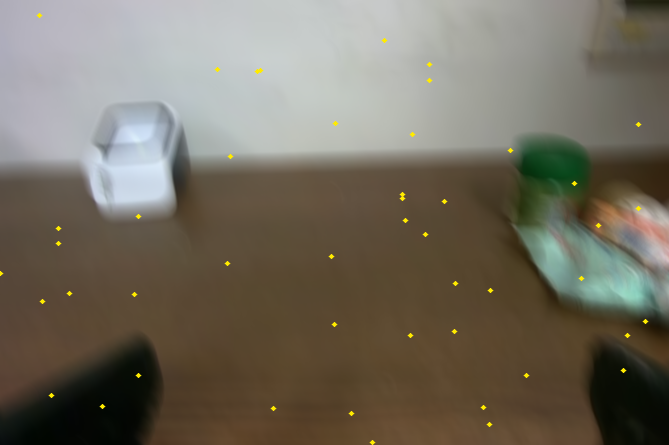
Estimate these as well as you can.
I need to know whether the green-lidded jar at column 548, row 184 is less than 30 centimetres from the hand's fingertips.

no

